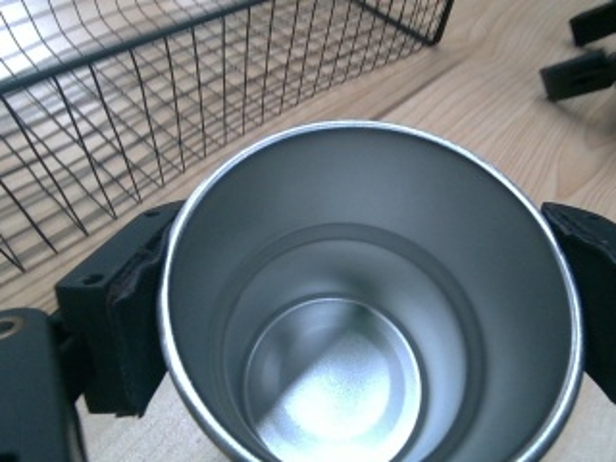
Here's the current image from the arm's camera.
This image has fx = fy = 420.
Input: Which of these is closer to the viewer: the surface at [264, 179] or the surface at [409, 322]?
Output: surface at [264, 179]
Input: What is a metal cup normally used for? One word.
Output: Drinking
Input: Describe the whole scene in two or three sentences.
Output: A shiny, empty metal cup sits between the black fingers of a gripper, seen from above. Behind it is a black wire basket on a light wood-grain surface. Some small dark objects are partly visible in the upper right corner.
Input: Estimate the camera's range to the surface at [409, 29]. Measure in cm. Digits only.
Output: 31
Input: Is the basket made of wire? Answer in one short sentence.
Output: Yes, the basket is made of dark wire.
